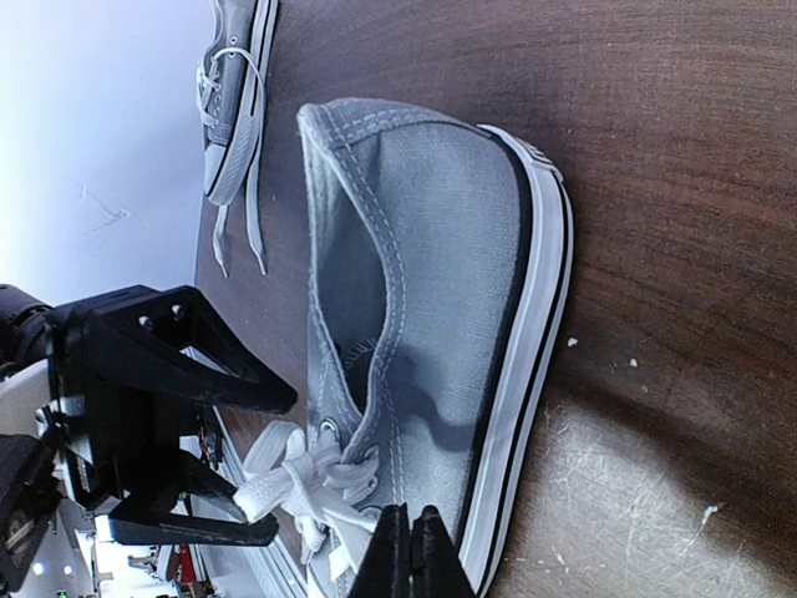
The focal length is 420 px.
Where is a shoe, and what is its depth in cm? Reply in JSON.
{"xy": [441, 217], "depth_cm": 11.0}
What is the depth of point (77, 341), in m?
0.125
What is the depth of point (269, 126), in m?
0.362
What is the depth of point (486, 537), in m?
0.129
